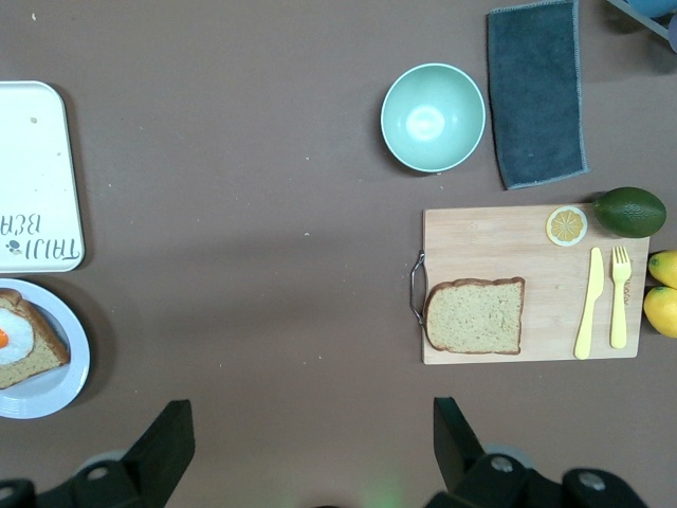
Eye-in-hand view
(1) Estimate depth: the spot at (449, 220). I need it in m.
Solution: Maybe 0.588 m.
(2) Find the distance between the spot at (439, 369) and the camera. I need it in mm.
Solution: Around 639 mm.
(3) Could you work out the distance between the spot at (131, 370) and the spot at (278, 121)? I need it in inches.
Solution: I'd say 17.5 in.
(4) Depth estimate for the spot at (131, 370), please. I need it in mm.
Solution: Maybe 638 mm.
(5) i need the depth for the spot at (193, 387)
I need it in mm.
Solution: Somewhere near 643 mm.
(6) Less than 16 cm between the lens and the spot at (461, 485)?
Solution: yes
